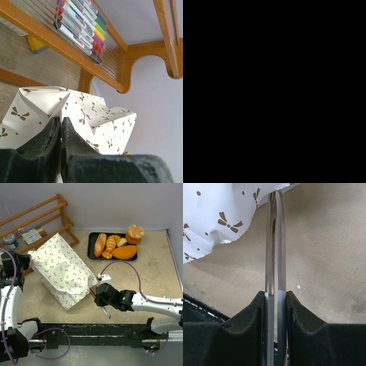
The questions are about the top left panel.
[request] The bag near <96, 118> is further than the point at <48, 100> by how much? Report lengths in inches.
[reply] ~2.7 inches.
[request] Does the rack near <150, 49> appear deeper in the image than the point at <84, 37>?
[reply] Yes.
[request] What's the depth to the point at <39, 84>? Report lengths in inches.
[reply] ~15.0 inches.
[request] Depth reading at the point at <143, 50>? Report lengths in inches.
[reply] ~19.7 inches.
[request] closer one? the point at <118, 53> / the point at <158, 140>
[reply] The point at <118, 53>.
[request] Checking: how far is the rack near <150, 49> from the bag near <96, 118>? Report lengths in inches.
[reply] ~14.5 inches.
